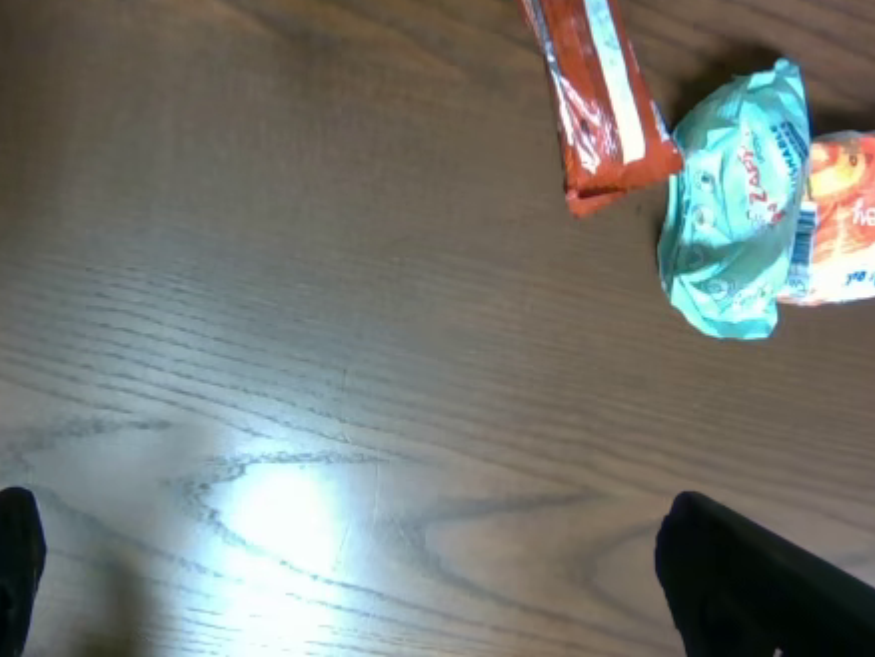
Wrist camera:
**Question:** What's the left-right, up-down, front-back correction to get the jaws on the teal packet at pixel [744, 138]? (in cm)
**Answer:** Right: 16.2 cm; up: 1.5 cm; forward: 19.3 cm

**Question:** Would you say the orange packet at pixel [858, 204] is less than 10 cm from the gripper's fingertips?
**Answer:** Nope

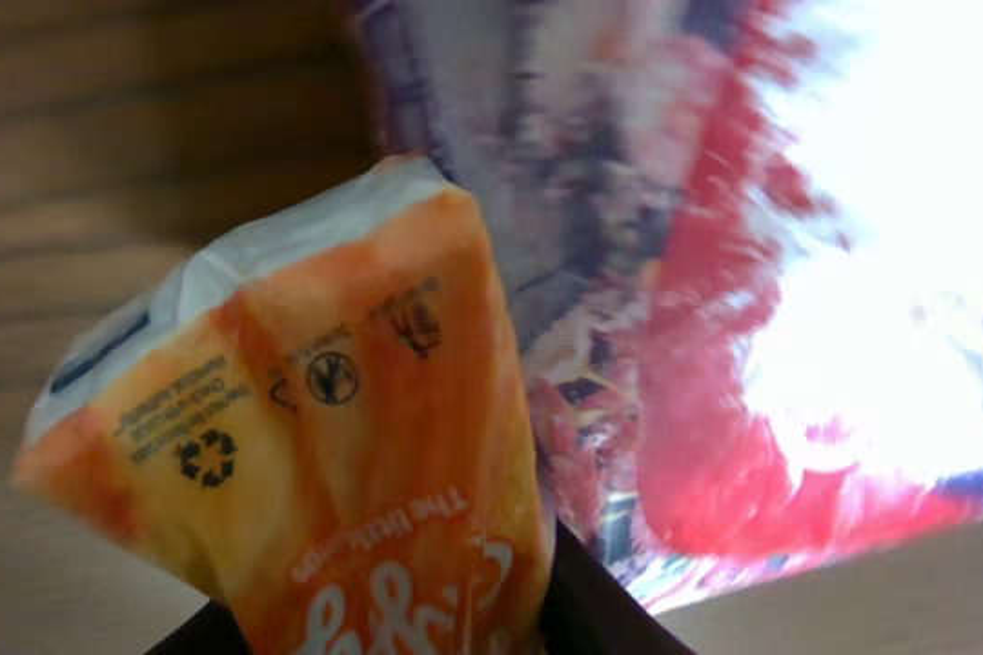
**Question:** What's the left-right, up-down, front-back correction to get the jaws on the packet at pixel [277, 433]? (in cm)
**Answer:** Left: 1.5 cm; up: 3.1 cm; back: 1.5 cm

